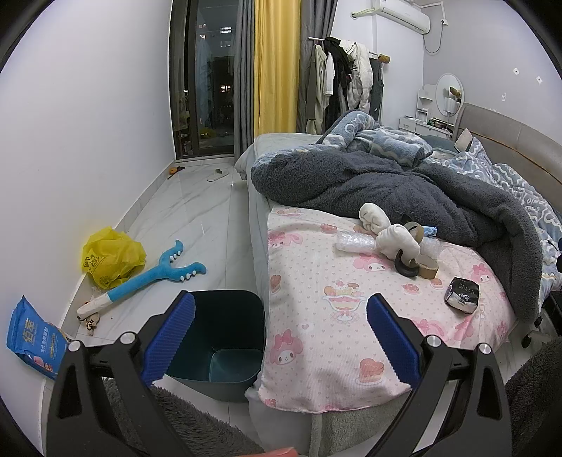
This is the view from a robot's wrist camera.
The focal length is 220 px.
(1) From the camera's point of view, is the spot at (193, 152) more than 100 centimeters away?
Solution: yes
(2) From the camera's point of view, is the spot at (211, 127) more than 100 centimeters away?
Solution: yes
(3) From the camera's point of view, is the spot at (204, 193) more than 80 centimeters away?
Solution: yes
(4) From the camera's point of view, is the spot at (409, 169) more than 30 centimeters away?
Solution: yes
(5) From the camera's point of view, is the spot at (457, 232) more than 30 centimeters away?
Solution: yes
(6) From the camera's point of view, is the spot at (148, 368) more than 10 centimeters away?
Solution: no
